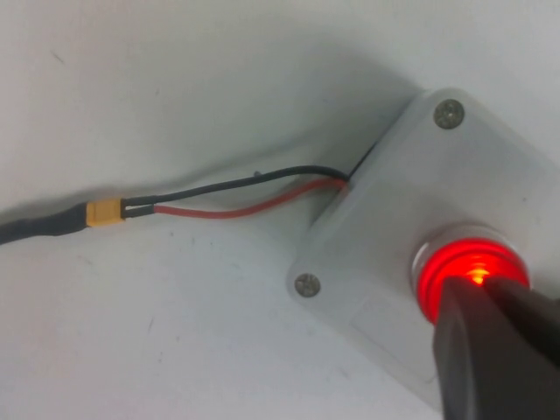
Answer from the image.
What depth does the camera see the point at (77, 152) at (cm)?
Answer:
approximately 23.2cm
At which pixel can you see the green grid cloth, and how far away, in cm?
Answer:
no green grid cloth in view
Do you have the glowing cap in sight?
Answer:
yes
the depth at the point at (494, 153) (cm)?
Answer:
approximately 14.0cm
